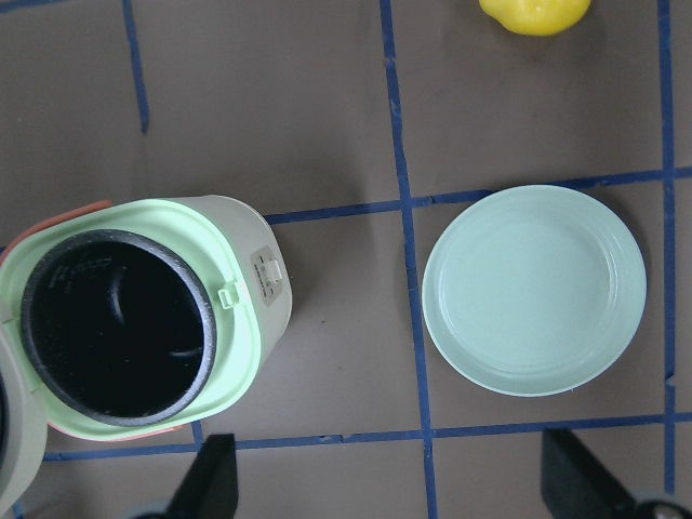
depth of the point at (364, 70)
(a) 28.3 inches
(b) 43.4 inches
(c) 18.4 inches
c

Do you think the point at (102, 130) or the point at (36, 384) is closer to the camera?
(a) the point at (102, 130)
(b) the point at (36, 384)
b

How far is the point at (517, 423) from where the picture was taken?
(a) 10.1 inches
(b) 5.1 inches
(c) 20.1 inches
c

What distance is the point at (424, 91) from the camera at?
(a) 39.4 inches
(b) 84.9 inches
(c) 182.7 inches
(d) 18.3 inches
d

